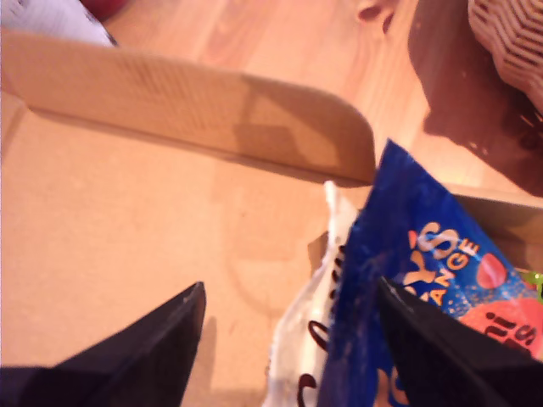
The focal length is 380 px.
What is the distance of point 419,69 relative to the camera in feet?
0.91

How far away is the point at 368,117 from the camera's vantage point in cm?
27.5

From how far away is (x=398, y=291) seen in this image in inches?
4.63

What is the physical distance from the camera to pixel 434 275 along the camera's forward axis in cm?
16.2

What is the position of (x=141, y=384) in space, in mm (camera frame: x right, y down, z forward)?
(-31, 40, 87)

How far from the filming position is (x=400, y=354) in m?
0.11

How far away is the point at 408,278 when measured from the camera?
160 mm

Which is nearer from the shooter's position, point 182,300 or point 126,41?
point 182,300

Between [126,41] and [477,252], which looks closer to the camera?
[477,252]

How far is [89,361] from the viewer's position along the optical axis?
8.2 centimetres

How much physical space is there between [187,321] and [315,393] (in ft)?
0.16

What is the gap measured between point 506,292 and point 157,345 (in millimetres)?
145

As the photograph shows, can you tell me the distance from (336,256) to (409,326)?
37 millimetres

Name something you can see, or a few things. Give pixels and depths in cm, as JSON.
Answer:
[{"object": "white bag", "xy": [302, 338], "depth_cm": 13.0}]

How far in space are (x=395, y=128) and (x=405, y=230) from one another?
134mm

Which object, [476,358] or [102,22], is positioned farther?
[102,22]

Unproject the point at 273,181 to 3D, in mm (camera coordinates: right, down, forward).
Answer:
(-3, -18, 268)

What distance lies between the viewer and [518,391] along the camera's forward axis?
0.06 m
